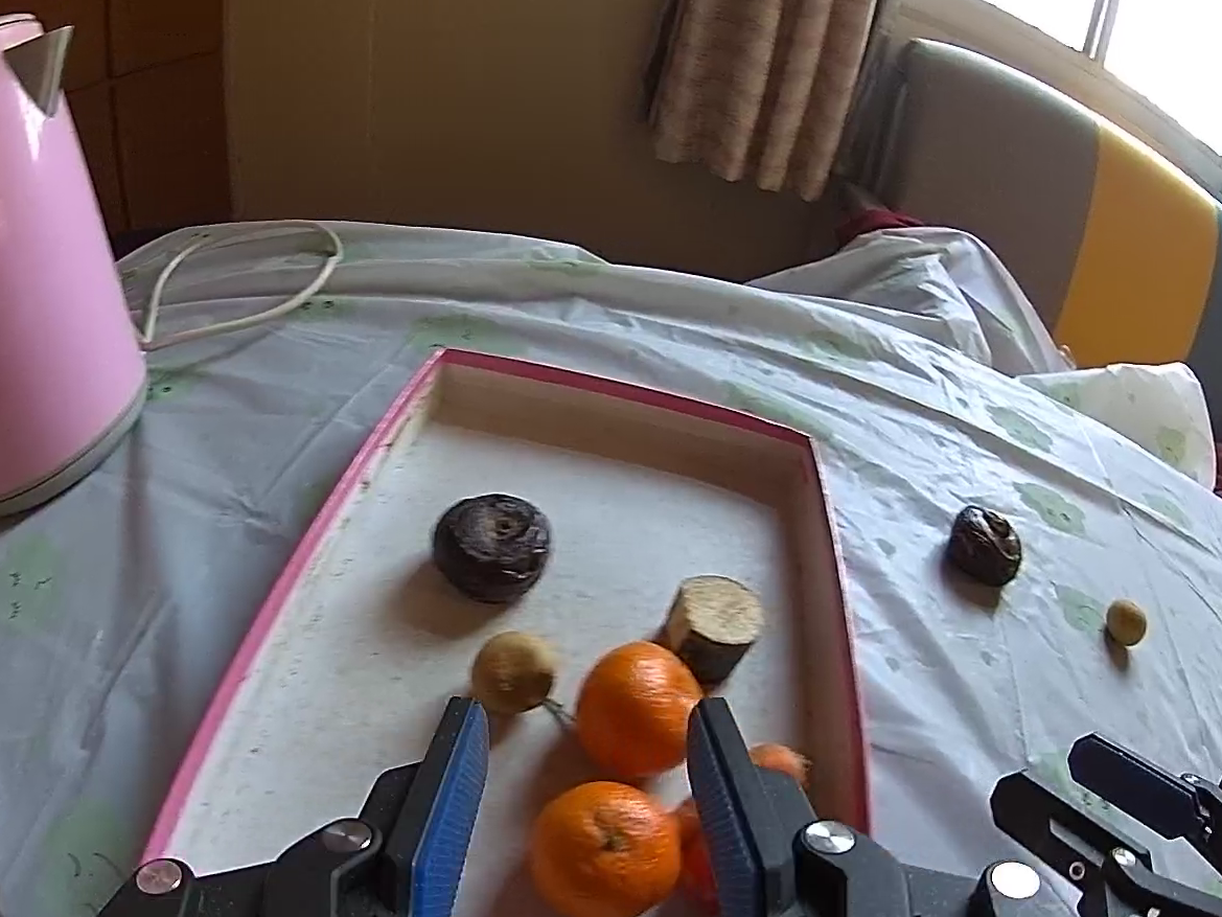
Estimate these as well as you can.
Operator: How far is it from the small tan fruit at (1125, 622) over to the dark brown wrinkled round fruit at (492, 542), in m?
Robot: 0.344 m
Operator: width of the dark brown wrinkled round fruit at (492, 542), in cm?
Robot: 4.1 cm
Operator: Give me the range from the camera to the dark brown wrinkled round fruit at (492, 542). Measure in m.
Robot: 0.222 m
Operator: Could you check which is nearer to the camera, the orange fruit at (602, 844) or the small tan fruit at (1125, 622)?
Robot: the orange fruit
